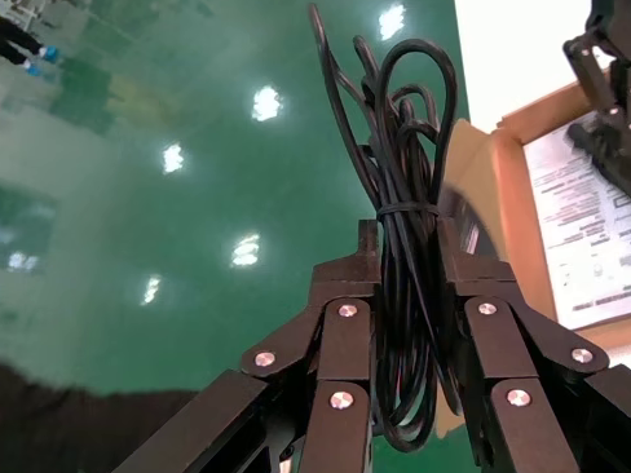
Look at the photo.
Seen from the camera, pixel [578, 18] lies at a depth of 58.6 cm.
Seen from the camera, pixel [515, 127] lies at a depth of 56.1 cm.
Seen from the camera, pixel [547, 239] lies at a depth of 52.1 cm.
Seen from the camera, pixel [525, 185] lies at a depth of 54.7 cm.
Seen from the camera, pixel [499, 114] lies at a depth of 62.4 cm.
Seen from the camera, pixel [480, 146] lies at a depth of 57.1 cm.
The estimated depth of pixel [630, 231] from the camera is 46.4 cm.
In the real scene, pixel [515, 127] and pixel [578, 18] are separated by 15.4 cm, point to point.
